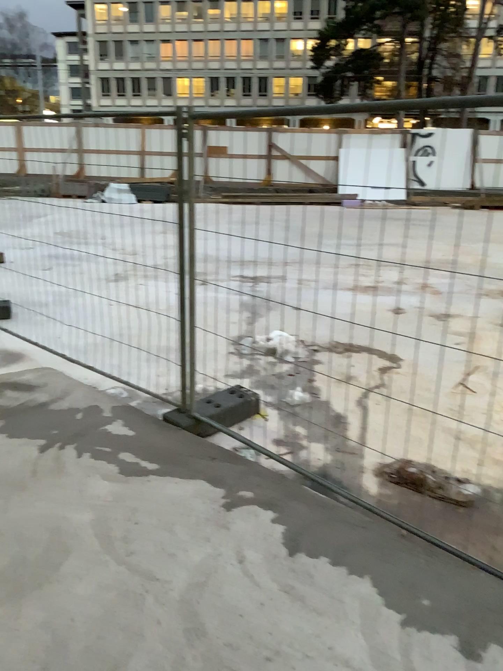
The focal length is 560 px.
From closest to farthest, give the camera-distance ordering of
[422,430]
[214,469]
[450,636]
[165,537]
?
[450,636]
[165,537]
[214,469]
[422,430]

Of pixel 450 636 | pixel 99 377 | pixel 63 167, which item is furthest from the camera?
pixel 99 377

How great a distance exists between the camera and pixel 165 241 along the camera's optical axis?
3.43 m

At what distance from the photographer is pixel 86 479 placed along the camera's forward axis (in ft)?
9.39

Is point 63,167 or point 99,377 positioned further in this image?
point 99,377

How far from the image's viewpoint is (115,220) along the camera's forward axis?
3.72 m

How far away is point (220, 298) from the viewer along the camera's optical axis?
3176mm

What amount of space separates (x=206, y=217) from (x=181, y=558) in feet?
5.87

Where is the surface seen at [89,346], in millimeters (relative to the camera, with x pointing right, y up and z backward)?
(-1238, -137, -4266)

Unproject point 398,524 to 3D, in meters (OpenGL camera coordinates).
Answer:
(0.66, -0.87, -2.48)

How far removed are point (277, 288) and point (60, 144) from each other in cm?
212

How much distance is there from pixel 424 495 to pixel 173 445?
1420mm

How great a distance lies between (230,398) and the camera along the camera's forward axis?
3.41m

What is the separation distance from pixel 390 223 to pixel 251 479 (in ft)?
4.77

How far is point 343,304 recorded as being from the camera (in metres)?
2.53

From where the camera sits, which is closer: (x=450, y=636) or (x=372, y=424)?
(x=450, y=636)

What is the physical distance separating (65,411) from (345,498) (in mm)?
1963

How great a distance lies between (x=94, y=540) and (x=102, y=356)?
1998 mm

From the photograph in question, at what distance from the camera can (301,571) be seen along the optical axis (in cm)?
218

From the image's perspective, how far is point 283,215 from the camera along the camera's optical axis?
2691mm

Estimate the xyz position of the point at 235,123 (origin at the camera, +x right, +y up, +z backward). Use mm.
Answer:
(-76, 1061, -2879)

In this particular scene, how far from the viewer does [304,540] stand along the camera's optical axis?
7.77 feet

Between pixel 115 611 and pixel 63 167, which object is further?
pixel 63 167
